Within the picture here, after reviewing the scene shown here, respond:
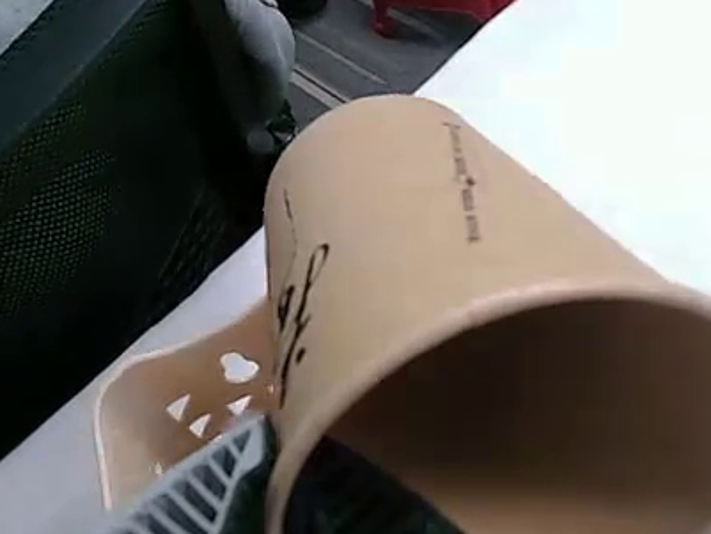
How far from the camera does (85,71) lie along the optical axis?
335 mm

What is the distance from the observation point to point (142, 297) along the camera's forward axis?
55.4cm

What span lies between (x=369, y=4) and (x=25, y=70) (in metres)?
1.217

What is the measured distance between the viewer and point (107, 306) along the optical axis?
52.6 centimetres

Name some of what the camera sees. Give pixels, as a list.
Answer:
- paper cup [499, 313]

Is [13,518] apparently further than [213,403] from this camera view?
Yes

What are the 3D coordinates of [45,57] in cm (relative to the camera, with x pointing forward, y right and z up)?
(33.1, -12.8, 8.6)

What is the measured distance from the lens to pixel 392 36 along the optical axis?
1.406m

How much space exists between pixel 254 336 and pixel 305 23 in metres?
1.330

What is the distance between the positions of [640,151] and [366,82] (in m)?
0.981

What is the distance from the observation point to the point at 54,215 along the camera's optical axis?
44.7cm

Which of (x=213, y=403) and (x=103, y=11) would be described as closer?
(x=213, y=403)

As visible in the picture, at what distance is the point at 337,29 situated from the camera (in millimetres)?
1460

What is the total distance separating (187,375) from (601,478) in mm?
140

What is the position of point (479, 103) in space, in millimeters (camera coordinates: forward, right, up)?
(467, 71, 93)

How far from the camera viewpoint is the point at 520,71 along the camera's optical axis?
47.3cm

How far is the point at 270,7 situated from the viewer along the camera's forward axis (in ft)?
1.767

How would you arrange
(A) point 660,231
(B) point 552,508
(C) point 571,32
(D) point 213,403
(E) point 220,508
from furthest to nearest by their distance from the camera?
(C) point 571,32 → (A) point 660,231 → (D) point 213,403 → (B) point 552,508 → (E) point 220,508
